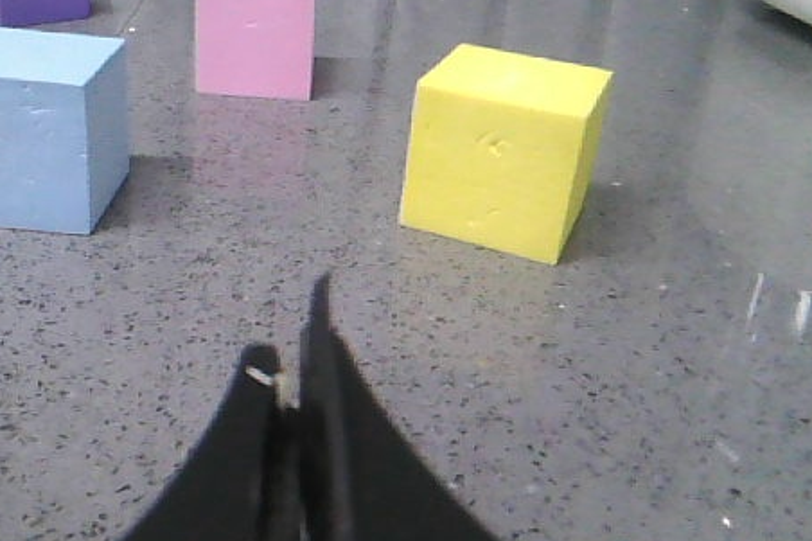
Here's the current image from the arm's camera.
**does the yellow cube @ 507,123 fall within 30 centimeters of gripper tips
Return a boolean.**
True

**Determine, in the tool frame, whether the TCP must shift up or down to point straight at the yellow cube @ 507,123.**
Down

